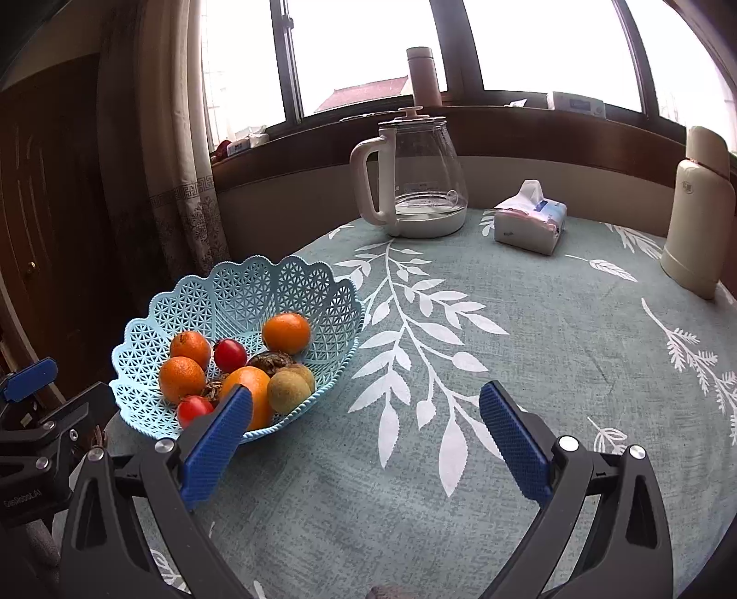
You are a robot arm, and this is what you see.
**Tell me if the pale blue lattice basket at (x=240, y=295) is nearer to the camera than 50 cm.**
Yep.

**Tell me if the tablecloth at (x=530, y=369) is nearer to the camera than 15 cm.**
Nope.

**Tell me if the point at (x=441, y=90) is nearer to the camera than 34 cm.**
Nope.

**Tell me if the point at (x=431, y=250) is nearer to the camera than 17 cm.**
Nope.

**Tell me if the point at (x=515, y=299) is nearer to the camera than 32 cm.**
Yep.

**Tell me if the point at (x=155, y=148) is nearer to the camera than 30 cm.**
Nope.

